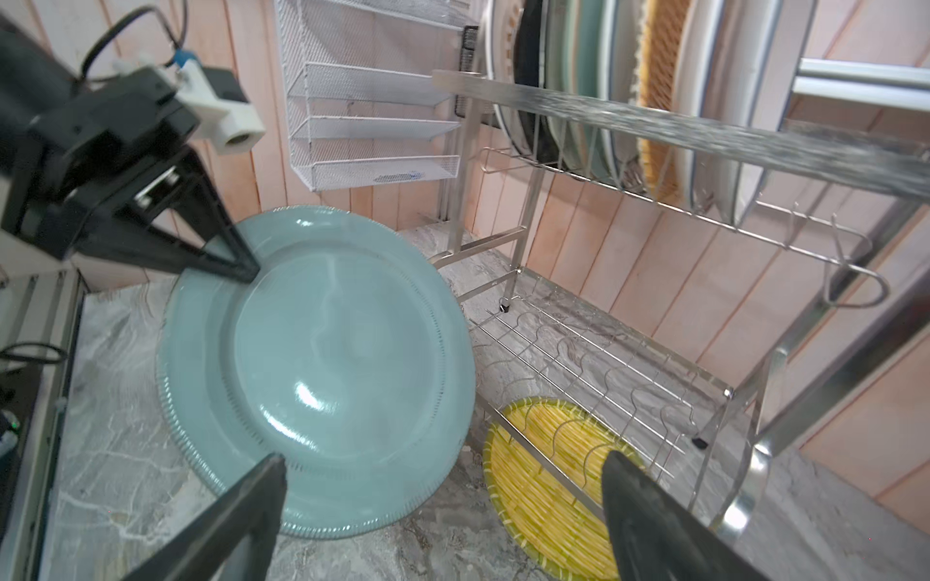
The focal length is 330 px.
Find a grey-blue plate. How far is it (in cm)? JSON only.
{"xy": [322, 372], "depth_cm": 21.7}
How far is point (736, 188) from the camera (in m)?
0.184
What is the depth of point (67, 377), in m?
0.372
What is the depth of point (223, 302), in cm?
20.6
